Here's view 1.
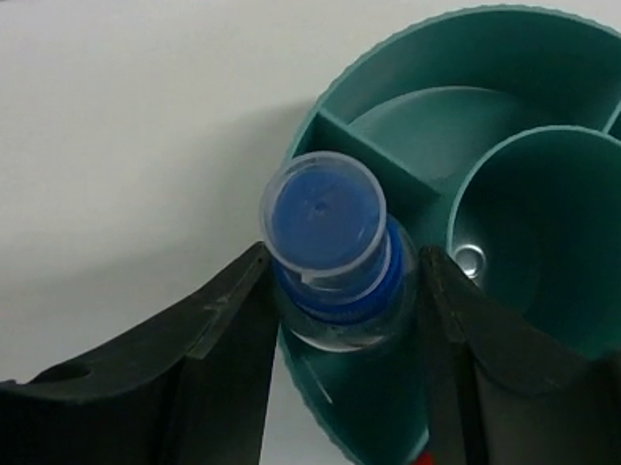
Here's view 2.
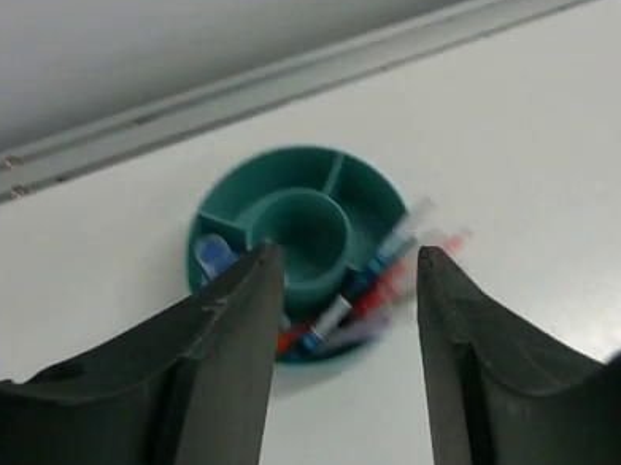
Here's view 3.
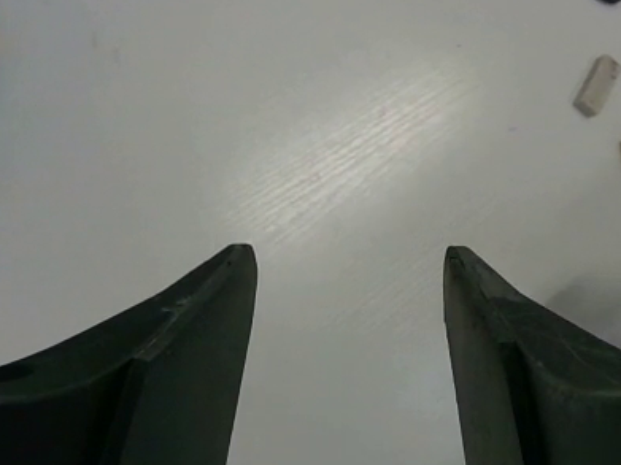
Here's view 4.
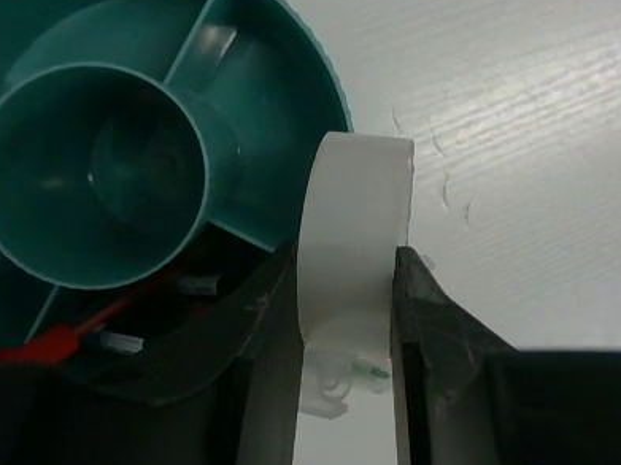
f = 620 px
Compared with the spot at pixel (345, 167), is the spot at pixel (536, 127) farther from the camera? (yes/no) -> Yes
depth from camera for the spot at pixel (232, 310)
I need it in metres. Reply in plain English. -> The estimated depth of the spot at pixel (232, 310) from the camera is 0.103 metres.
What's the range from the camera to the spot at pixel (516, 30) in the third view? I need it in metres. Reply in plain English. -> The spot at pixel (516, 30) in the third view is at a depth of 0.492 metres.
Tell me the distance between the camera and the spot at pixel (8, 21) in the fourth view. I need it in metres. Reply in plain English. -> The range from the camera to the spot at pixel (8, 21) in the fourth view is 0.211 metres.
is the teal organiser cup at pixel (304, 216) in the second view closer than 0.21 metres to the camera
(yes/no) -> No
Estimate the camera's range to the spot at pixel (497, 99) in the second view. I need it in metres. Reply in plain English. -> The spot at pixel (497, 99) in the second view lies at roughly 0.535 metres from the camera.
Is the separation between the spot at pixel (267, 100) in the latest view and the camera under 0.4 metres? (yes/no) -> Yes
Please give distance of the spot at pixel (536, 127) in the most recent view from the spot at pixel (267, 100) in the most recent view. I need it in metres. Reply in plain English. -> The actual distance between the spot at pixel (536, 127) in the most recent view and the spot at pixel (267, 100) in the most recent view is close to 0.135 metres.
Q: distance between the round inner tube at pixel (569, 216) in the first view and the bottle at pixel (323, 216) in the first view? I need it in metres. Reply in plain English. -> A string stretched from the round inner tube at pixel (569, 216) in the first view to the bottle at pixel (323, 216) in the first view would measure 0.112 metres.
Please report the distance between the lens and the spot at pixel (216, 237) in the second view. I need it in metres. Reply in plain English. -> The estimated depth of the spot at pixel (216, 237) in the second view from the camera is 0.339 metres.
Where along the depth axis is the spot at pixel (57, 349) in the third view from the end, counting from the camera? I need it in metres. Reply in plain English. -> The distance between the lens and the spot at pixel (57, 349) in the third view from the end is 0.485 metres.
